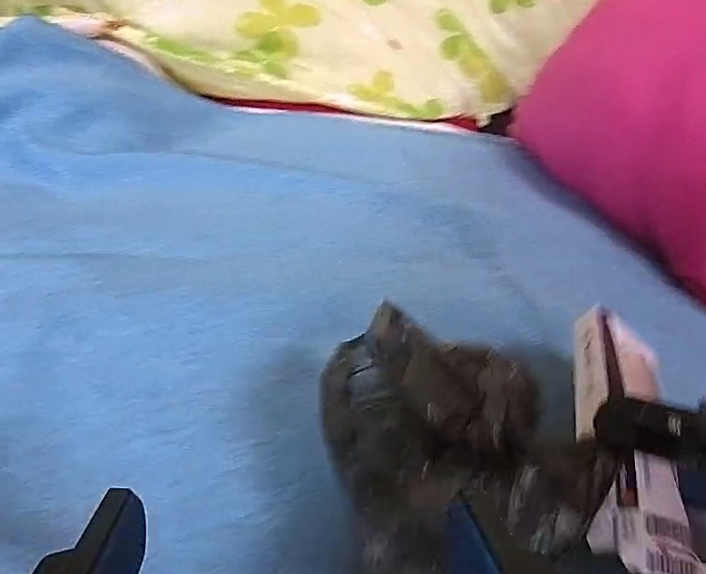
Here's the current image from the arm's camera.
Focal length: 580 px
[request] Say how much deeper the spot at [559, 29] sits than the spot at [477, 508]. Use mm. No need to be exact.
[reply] 592mm
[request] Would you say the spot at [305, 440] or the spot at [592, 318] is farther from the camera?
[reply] The spot at [592, 318]
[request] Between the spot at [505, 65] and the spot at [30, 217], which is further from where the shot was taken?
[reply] The spot at [505, 65]
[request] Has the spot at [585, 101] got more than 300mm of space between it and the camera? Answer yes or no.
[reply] Yes
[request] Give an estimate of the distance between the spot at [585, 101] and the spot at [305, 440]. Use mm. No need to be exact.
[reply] 436mm
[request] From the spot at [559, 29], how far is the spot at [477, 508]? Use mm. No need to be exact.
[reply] 760mm
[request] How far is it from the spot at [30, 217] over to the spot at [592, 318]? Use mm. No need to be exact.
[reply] 304mm
